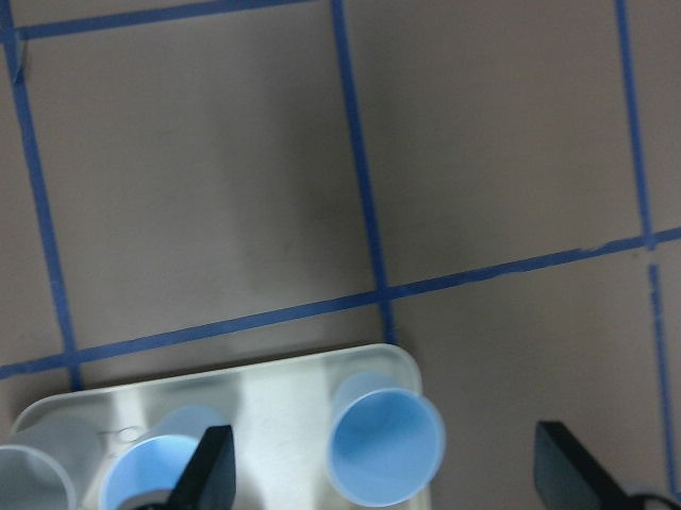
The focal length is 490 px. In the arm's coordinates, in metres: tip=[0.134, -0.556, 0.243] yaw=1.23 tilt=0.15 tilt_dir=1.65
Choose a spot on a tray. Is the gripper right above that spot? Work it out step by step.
Tray: pixel (275, 403)
Going straight down, the gripper lands at: (319, 314)
Offset right in the image ≈ -0.037 m
Offset up in the image ≈ -0.070 m
Image right, in the arm's axes = (cos(yaw), sin(yaw)) = (cos(1.23), sin(1.23)) = (0.334, 0.942)
Image up, in the arm's axes = (-sin(yaw), cos(yaw)) = (-0.942, 0.334)
Move = offset right × image right + offset up × image up = -0.037 × (0.334, 0.942) + (-0.070) × (-0.942, 0.334) = (0.054, -0.058) m
New position = tip + move = (0.134, -0.556) + (0.054, -0.058) = (0.188, -0.614) m
Length of the move = √(0.054² + (-0.058)²) = 0.079 m
Lined up (within 0.02 m)? 0.079 ≥ 0.02, so no
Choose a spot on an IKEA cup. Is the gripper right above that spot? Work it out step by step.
IKEA cup: pixel (377, 409)
Going straight down, the gripper lands at: (319, 314)
Offset right in the image ≈ 0.040 m
Offset up in the image ≈ -0.068 m
Image right, in the arm's axes = (cos(yaw), sin(yaw)) = (cos(1.23), sin(1.23)) = (0.334, 0.942)
Image up, in the arm's axes = (-sin(yaw), cos(yaw)) = (-0.942, 0.334)
Move = offset right × image right + offset up × image up = 0.040 × (0.334, 0.942) + (-0.068) × (-0.942, 0.334) = (0.077, 0.015) m
New position = tip + move = (0.134, -0.556) + (0.077, 0.015) = (0.211, -0.541) m
Length of the move = √(0.077² + 0.015²) = 0.078 m
Lined up (within 0.02 m)? 0.078 ≥ 0.02, so no
